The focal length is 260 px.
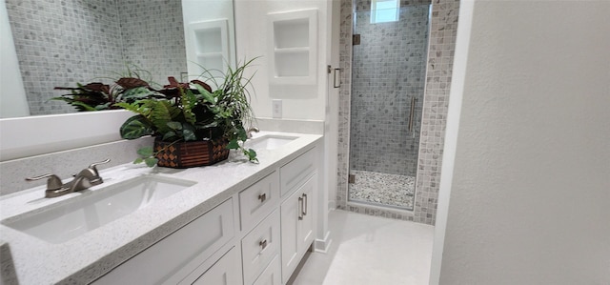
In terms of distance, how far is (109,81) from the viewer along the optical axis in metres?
1.09

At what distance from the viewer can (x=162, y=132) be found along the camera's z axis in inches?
42.1

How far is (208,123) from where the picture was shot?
1125 millimetres

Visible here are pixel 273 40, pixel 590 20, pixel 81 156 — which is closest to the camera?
pixel 590 20

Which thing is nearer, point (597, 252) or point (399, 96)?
point (597, 252)

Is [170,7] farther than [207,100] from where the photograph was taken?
Yes

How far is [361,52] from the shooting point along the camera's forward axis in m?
3.10

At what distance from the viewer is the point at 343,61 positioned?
2.31 m

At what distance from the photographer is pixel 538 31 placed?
59 centimetres

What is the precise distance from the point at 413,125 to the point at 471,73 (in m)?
2.51

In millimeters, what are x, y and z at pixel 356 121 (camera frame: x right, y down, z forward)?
(635, -256, 3209)

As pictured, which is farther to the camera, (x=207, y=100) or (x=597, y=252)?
(x=207, y=100)

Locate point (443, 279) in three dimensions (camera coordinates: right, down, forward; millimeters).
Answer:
(412, 408, 780)

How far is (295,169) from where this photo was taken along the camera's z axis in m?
1.43

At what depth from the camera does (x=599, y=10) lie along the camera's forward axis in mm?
566

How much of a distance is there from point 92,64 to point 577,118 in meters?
1.52

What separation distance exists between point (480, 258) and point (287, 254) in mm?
946

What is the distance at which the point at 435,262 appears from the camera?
833 mm

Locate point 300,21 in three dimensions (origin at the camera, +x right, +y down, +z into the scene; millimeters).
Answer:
(-27, -774, 1679)

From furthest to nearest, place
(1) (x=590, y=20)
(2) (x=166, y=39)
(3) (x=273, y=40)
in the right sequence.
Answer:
(3) (x=273, y=40), (2) (x=166, y=39), (1) (x=590, y=20)

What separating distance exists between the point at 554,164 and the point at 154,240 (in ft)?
3.21

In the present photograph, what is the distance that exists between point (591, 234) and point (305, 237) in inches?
50.6

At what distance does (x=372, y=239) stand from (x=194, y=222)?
1690mm
